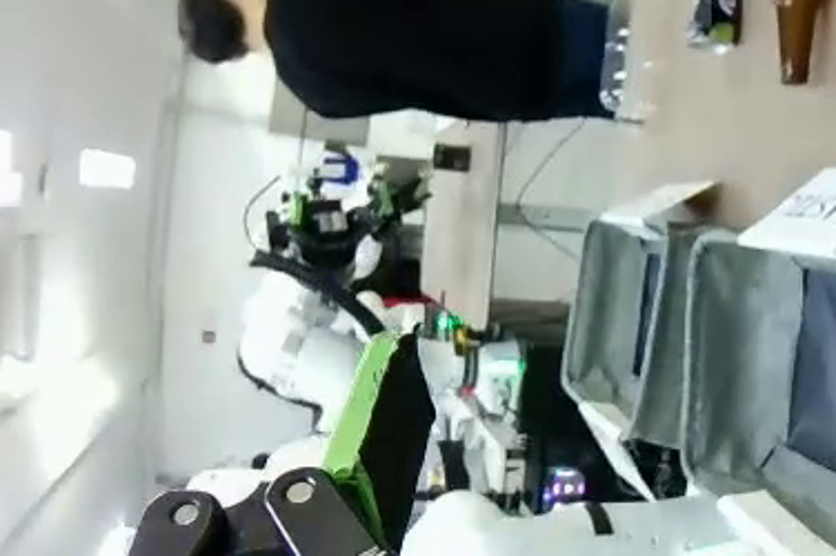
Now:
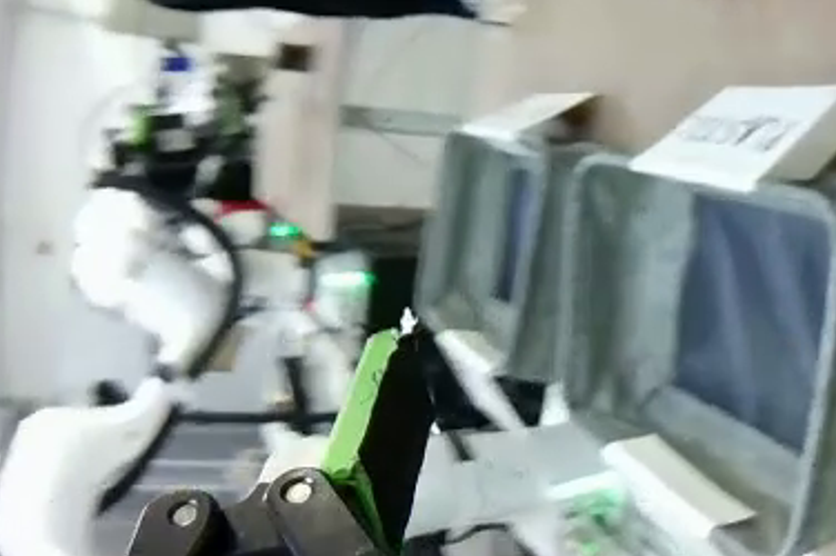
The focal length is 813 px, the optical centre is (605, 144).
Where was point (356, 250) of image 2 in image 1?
[512, 339]
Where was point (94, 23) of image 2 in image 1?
[259, 125]
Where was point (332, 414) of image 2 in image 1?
[483, 496]
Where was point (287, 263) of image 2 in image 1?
[447, 351]
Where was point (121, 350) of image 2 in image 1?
[278, 437]
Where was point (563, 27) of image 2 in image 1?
[691, 122]
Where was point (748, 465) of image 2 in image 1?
out of view
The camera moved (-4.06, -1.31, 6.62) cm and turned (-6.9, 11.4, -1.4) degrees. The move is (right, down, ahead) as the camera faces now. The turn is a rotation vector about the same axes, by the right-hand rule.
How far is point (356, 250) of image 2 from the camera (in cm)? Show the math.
Same point in image 1: (512, 339)
Lens distortion: too large to triangulate
Depth by eye ~ 194.4 cm
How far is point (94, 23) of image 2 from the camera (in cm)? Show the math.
Same point in image 1: (259, 125)
Lens distortion: too large to triangulate
Depth by eye ~ 481.6 cm
